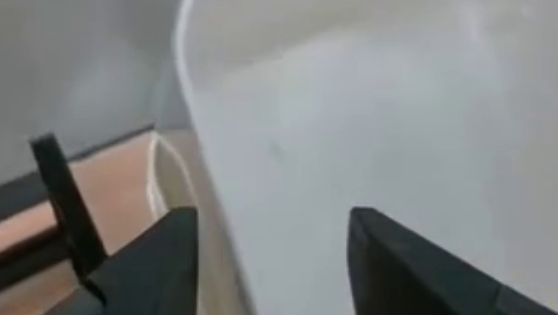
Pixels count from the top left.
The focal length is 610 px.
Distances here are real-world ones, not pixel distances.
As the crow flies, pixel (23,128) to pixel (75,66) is 0.20 m.
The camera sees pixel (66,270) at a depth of 0.41 m.
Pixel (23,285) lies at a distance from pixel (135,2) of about 1.27 m.
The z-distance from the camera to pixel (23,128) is 1.34 m.
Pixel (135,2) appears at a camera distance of 1.55 m.
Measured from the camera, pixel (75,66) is 1.44 m away.
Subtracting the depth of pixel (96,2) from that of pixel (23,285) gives -1.14 m.
